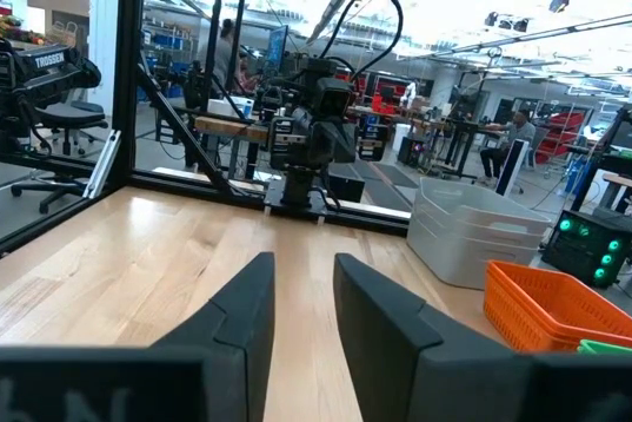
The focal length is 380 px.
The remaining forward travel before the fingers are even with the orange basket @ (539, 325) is 25.0 cm.
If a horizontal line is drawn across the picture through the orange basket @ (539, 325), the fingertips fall above it.
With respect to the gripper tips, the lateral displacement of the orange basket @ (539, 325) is 28.8 cm right.
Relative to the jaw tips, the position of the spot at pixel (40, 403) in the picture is lower.
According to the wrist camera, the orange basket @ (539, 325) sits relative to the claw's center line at 20.6 cm down.
